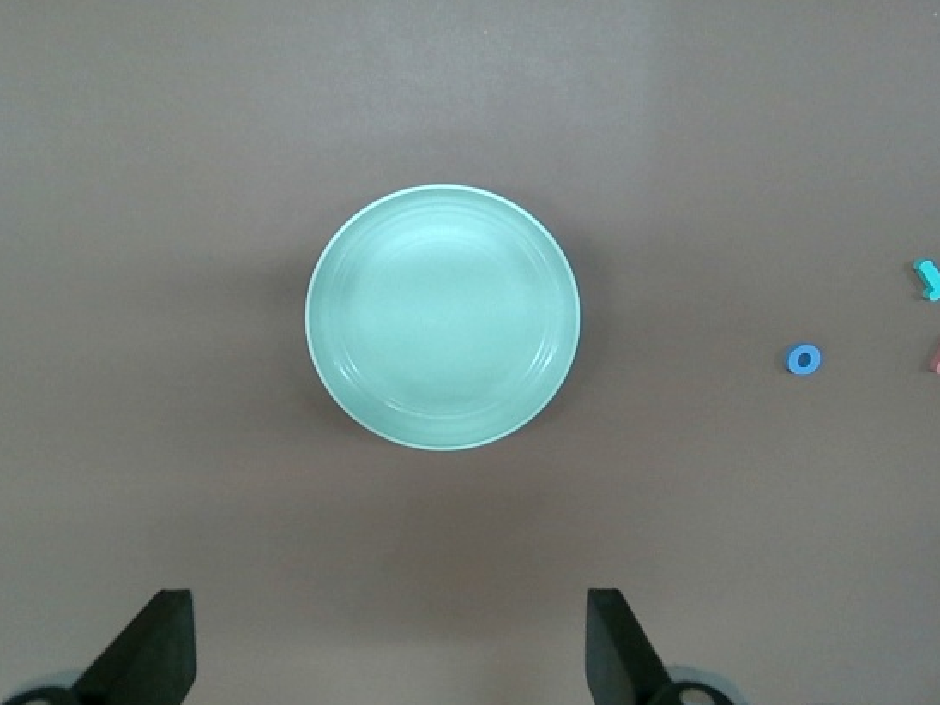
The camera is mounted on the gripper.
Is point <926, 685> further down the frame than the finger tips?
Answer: yes
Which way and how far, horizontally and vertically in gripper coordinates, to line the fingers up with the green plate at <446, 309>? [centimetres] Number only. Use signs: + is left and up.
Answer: -1.9, 6.4
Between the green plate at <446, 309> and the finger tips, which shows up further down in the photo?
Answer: the finger tips
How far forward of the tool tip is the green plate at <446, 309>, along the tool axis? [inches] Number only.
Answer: 13.6
